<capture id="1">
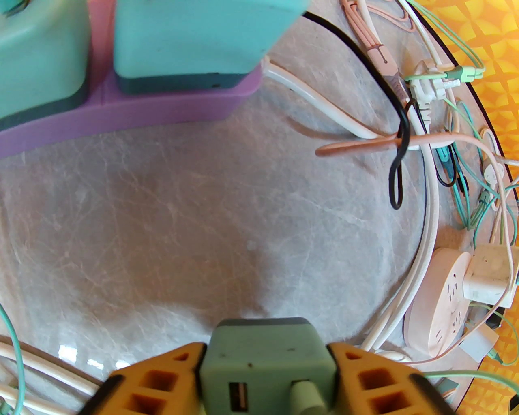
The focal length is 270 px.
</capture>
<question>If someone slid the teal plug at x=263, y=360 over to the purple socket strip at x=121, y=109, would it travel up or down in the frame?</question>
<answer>Up</answer>
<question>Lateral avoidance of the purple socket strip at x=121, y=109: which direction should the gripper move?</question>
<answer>Right</answer>
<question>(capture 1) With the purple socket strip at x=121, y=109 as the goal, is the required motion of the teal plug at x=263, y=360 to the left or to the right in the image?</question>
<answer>Left</answer>
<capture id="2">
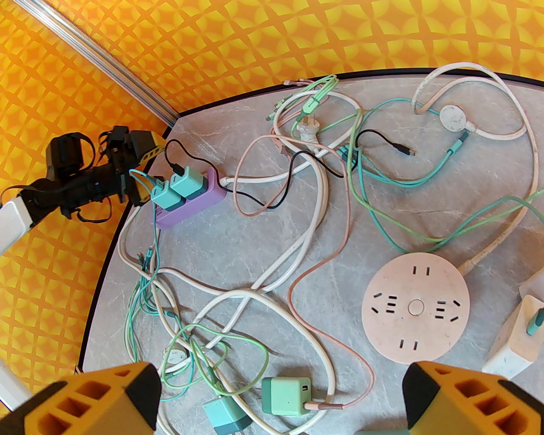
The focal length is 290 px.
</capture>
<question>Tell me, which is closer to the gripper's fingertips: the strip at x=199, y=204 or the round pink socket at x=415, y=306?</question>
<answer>The round pink socket</answer>
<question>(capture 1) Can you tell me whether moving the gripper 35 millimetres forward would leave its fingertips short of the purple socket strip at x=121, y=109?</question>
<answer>No</answer>
